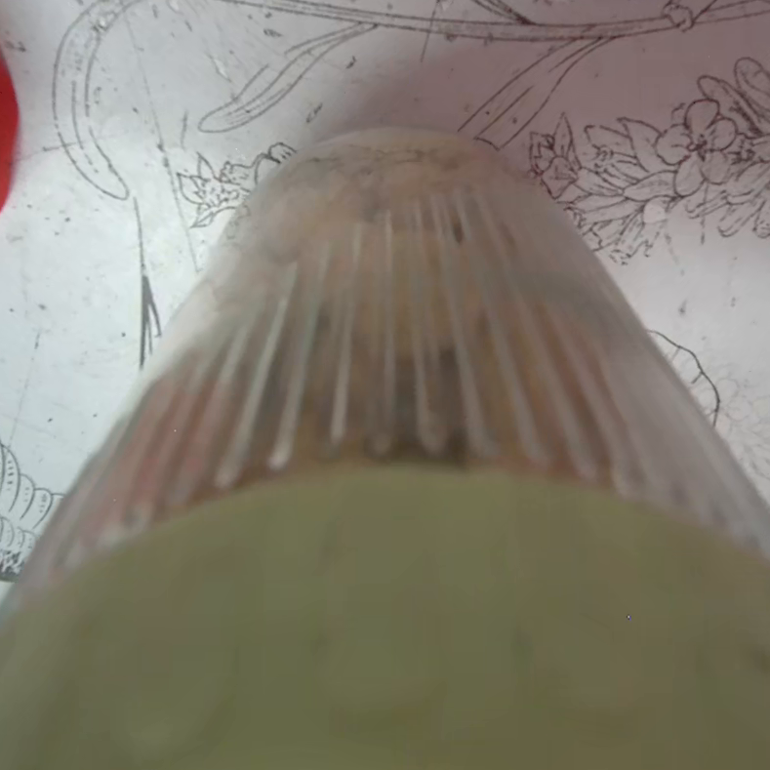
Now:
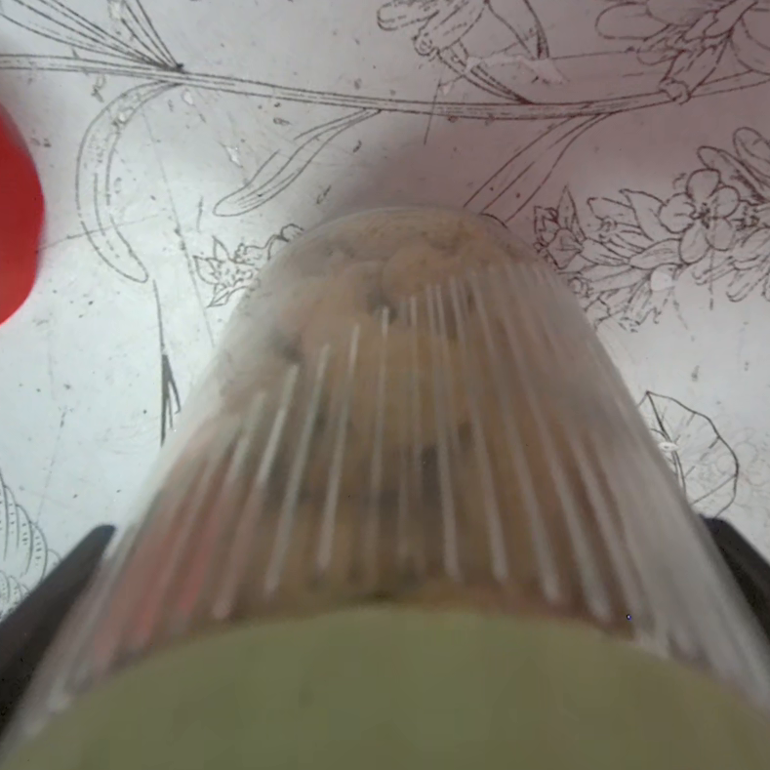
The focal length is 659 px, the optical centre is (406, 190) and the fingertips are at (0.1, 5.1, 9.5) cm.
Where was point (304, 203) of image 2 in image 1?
[294, 121]
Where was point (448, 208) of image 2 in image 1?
[443, 131]
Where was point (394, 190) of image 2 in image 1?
[388, 111]
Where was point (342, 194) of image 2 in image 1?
[333, 113]
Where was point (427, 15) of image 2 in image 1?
out of view
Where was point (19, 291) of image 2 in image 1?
out of view
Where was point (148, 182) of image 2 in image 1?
[130, 93]
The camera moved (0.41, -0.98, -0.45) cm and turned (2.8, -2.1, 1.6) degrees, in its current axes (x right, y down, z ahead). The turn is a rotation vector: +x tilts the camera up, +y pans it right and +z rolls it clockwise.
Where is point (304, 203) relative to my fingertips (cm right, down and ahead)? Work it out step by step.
Match in image 1: (294, 121)
Lens distortion: small, but non-square pixels can throw off triangulation
Estimated depth ≈ 16.3 cm
Right of the camera = (x − centre x) × depth / focal length = (304 − 406) × 16.3 / 659 = -2.5 cm
Down from the camera = (y − centre y) × depth / focal length = (203 − 190) × 16.3 / 659 = 0.3 cm
Offset = (right, down, depth) − fingertips = (-2.5, 0.3, 16.3) − (0.1, 5.1, 9.5) = (-2.6, -4.8, 6.8) cm
Between the fingers? no
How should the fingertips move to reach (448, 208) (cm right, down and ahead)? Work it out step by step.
Match in image 1: (443, 131)
Lens distortion: small, but non-square pixels can throw off triangulation
Estimated depth ≈ 16.3 cm
Right of the camera = (x − centre x) × depth / focal length = (448 − 406) × 16.3 / 659 = 1.0 cm
Down from the camera = (y − centre y) × depth / focal length = (208 − 190) × 16.3 / 659 = 0.4 cm
Offset = (right, down, depth) − fingertips = (1.0, 0.4, 16.3) − (0.1, 5.1, 9.5) = (0.9, -4.7, 6.8) cm
Between the fingers? no
